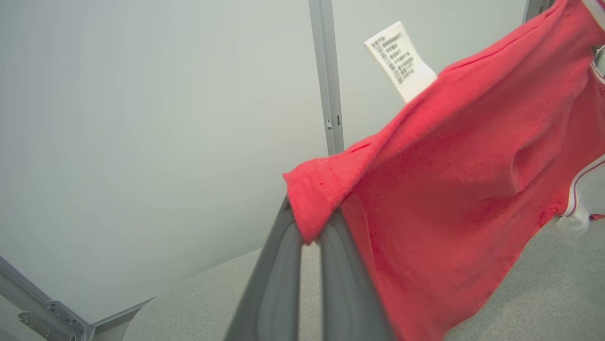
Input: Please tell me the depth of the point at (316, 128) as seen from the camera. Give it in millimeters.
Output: 725 millimeters.
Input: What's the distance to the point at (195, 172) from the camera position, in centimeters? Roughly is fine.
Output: 62 centimeters.
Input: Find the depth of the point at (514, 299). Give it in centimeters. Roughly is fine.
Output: 36 centimeters.
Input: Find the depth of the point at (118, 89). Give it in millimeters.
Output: 461 millimeters.
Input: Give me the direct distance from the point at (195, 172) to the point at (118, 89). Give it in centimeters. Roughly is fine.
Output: 25 centimeters.
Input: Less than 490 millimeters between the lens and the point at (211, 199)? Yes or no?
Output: No.
